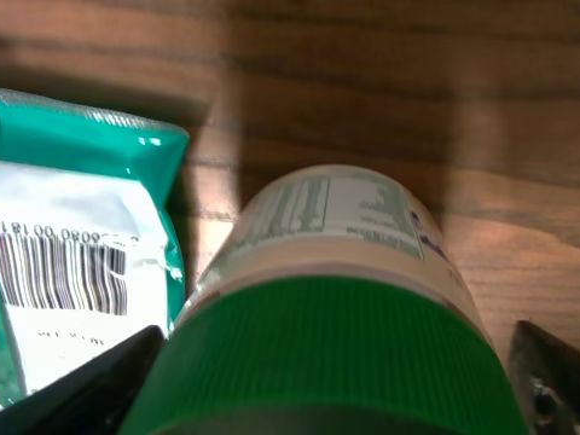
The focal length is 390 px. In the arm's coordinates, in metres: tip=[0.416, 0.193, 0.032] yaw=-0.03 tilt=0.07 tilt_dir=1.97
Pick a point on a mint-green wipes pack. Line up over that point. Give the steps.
Mint-green wipes pack: pixel (65, 260)
Where the gripper would land: (336, 274)
Error right in the picture ~ -0.080 m
Error up in the picture ~ 0.013 m
Picture right, in the arm's axes = (cos(yaw), sin(yaw)) = (cos(-0.03), sin(-0.03)) = (1.000, -0.030)
Picture up, in the arm's axes = (-sin(yaw), cos(yaw)) = (0.030, 1.000)
Move = error right * picture right + error up * picture up = -0.080 * (1.000, -0.030) + 0.013 * (0.030, 1.000) = (-0.080, 0.015) m
New position = tip + move = (0.416, 0.193) + (-0.080, 0.015) = (0.336, 0.208) m
Length of the move = sqrt((-0.080)**2 + 0.015**2) = 0.081 m
Lined up before moving (within 0.02 m)? 0.081 >= 0.02, so no
